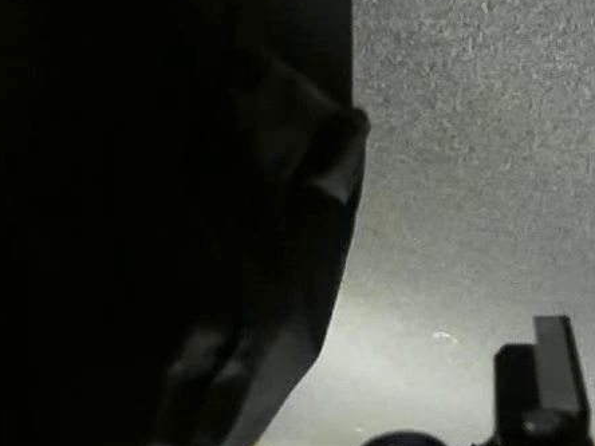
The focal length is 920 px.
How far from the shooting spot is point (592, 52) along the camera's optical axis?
2.317 m

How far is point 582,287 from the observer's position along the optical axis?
3810 millimetres

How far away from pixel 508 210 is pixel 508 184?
23.3 centimetres

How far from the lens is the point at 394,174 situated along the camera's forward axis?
3.385 meters

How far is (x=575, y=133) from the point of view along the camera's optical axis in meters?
2.714

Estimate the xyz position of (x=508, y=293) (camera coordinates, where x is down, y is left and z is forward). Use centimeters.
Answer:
(32.8, -98.1, 415.8)

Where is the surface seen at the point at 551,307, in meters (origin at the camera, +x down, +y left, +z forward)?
(0.396, -1.195, 4.177)

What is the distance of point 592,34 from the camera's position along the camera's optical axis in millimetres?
2247

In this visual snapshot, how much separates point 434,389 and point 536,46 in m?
4.585

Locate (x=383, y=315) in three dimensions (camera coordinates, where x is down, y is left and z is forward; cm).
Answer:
(51.9, -49.5, 514.8)

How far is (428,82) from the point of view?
8.946 feet

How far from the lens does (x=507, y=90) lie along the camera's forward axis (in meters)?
2.630

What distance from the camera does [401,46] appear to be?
2608 millimetres

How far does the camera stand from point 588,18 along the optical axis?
7.174 feet
